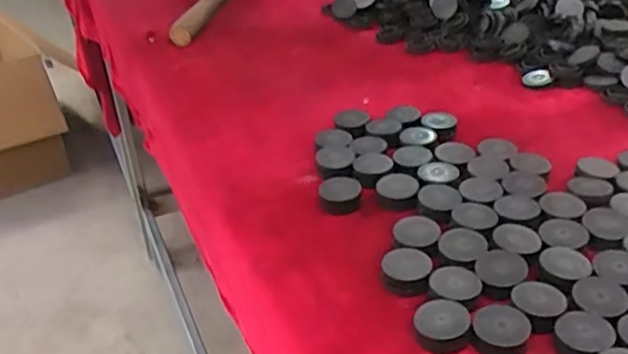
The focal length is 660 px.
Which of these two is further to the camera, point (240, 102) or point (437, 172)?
point (240, 102)

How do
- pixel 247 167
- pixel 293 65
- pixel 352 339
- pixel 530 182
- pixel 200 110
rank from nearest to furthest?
pixel 352 339 → pixel 530 182 → pixel 247 167 → pixel 200 110 → pixel 293 65

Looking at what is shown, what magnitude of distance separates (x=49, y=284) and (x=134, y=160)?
0.455 meters

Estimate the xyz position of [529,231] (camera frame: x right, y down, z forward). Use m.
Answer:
(0.150, 0.038, 0.457)

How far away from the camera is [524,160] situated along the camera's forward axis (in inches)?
21.21

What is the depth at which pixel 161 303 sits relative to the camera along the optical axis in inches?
66.66

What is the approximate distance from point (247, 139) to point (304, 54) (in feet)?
0.748

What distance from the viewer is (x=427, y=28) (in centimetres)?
83.4

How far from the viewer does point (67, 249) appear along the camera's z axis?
5.984 ft

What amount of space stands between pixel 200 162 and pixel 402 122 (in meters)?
0.195

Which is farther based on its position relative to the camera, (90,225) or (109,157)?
(109,157)

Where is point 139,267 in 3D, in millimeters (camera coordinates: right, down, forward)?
(-445, 231, 1709)

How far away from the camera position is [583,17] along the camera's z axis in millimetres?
764

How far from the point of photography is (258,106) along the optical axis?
2.065 feet

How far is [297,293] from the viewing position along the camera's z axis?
0.434 m

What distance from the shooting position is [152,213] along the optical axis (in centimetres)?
166.0

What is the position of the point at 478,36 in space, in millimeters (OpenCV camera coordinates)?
(196, -167, 789)

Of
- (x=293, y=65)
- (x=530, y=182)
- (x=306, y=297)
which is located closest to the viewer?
(x=306, y=297)

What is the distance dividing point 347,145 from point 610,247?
234 mm

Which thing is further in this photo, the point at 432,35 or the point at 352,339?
the point at 432,35

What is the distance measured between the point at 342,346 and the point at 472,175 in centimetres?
20.3

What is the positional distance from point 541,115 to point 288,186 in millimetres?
265

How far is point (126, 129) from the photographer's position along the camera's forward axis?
1.577 m
